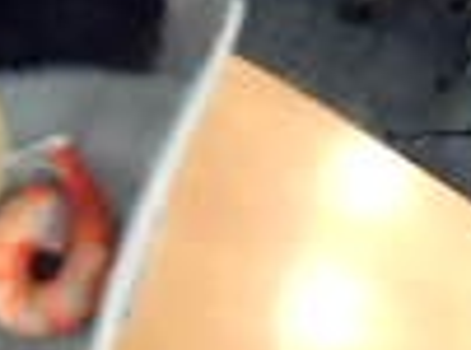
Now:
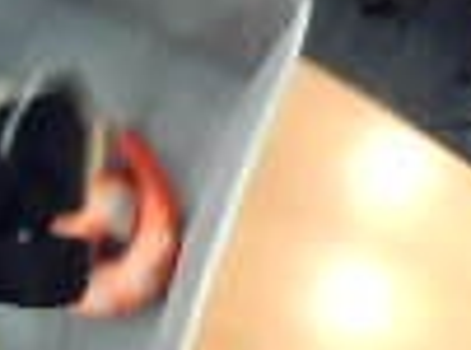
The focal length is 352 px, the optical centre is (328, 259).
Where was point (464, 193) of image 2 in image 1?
[419, 207]
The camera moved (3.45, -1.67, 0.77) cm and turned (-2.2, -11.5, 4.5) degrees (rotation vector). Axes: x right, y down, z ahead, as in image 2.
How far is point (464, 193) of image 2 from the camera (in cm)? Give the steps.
Same point in image 1: (419, 207)
Lens distortion: too large to triangulate
Depth by eye ≈ 38.8 cm
